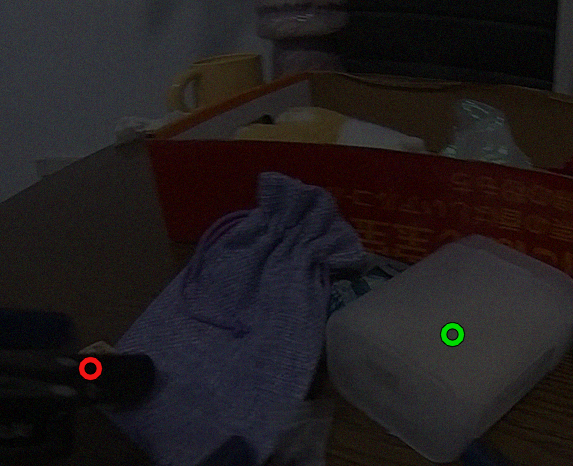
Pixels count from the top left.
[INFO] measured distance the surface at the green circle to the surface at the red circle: 12 cm
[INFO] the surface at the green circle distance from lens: 16 cm
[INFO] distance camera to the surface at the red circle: 15 cm
